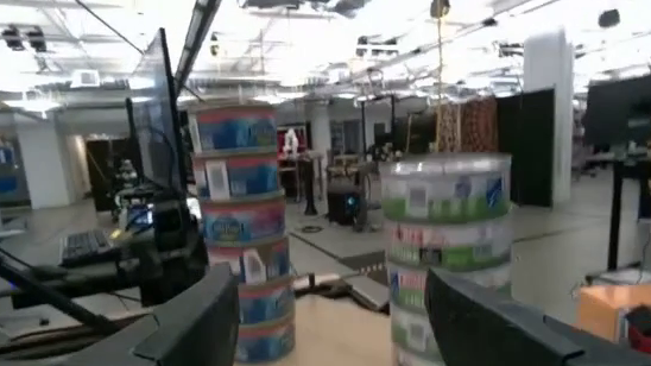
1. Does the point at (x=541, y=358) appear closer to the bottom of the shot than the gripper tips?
Yes
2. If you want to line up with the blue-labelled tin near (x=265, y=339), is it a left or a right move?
Left
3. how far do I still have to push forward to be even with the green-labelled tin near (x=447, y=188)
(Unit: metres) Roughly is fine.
~0.13m
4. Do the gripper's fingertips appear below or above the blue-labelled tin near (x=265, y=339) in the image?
Above
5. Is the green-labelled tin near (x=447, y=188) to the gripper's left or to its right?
Right
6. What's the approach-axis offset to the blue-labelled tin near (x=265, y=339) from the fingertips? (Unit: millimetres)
~216mm
